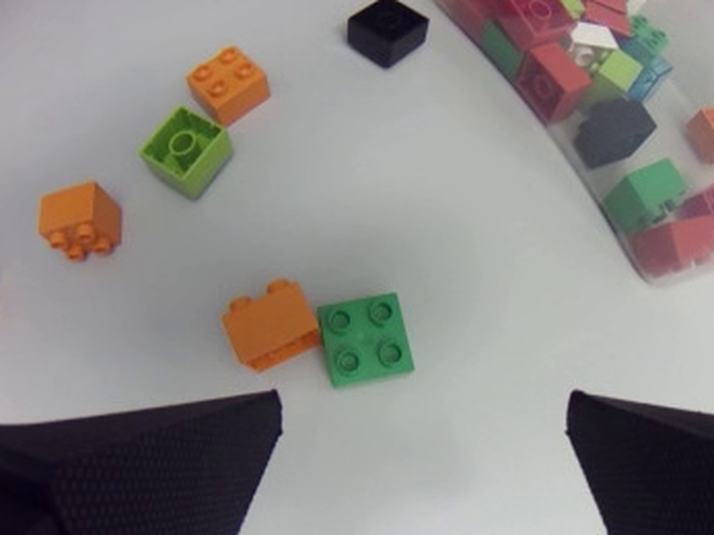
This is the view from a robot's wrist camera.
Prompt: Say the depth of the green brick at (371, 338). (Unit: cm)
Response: 17.6 centimeters.

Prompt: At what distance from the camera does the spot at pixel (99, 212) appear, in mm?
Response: 188 millimeters.

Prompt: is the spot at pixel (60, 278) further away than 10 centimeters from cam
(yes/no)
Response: Yes.

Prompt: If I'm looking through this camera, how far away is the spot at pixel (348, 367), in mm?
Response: 173 millimeters.

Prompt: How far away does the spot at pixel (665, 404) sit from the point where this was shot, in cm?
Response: 18.3 centimeters.

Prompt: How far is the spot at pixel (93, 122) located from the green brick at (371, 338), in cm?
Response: 20.3 centimeters.

